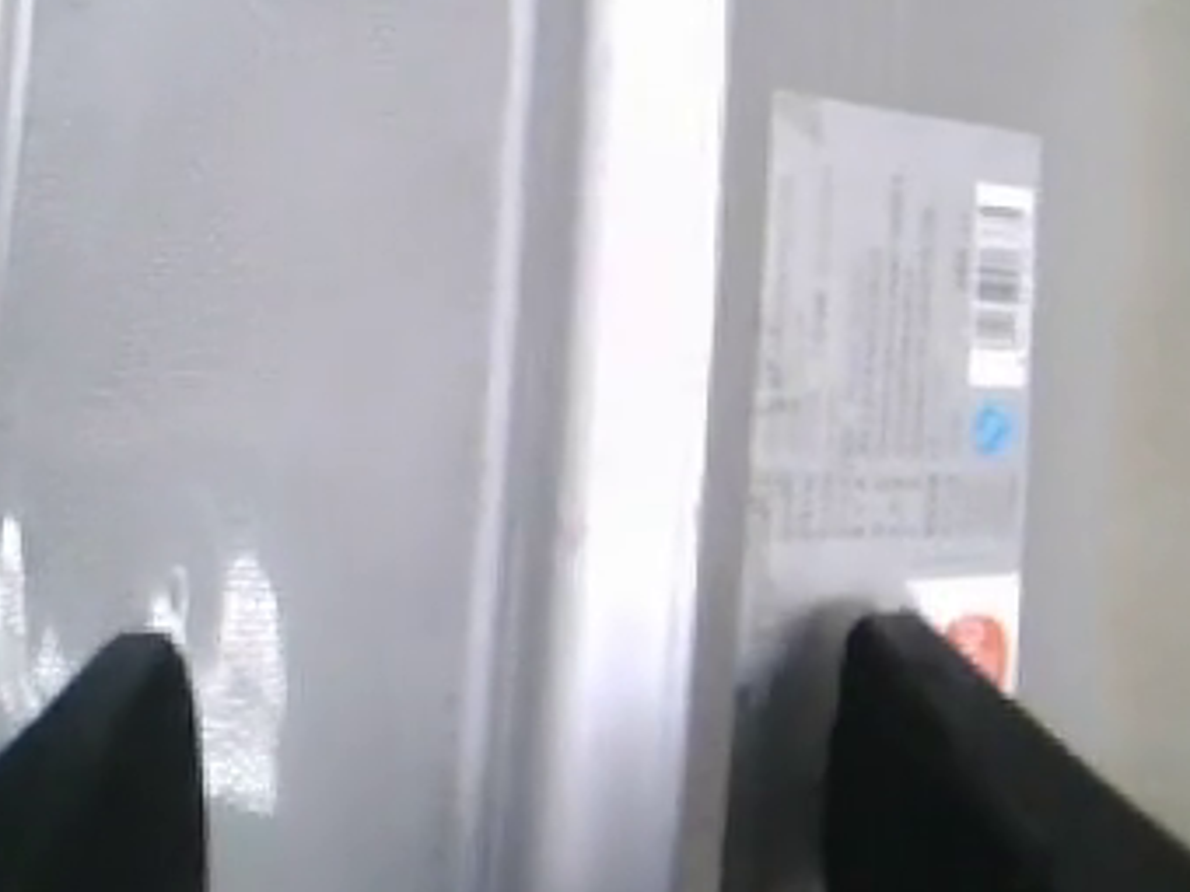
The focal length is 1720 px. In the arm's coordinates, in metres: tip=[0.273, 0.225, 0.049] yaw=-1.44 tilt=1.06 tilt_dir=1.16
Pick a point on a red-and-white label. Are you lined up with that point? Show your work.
Red-and-white label: pixel (897, 400)
Going straight down, the gripper lands at: (523, 778)
Offset right in the image ≈ 0.008 m
Offset up in the image ≈ 0.027 m
Image right, in the arm's axes = (cos(yaw), sin(yaw)) = (cos(-1.44), sin(-1.44)) = (0.130, -0.991)
Image up, in the arm's axes = (-sin(yaw), cos(yaw)) = (0.991, 0.130)
Move = offset right × image right + offset up × image up = 0.008 × (0.130, -0.991) + 0.027 × (0.991, 0.130) = (0.028, -0.004) m
Goal = tip + move = (0.273, 0.225) + (0.028, -0.004) = (0.301, 0.221) m
Distance to move = √(0.028² + (-0.004)²) = 0.028 m
Lined up (within 0.02 m)? 0.028 ≥ 0.02, so no
